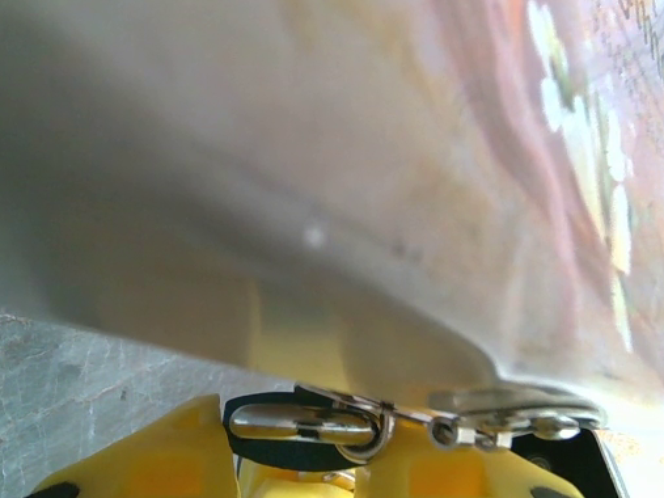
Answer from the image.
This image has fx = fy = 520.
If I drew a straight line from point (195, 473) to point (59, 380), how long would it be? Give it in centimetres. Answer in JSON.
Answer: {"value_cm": 18.4}
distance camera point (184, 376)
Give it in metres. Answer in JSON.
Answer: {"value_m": 0.309}
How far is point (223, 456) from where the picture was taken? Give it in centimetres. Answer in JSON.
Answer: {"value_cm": 7.0}
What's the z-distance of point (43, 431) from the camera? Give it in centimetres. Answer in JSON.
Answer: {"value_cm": 22.1}
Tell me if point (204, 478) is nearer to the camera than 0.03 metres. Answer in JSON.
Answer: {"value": false}
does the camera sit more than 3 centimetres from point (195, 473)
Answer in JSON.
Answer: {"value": true}
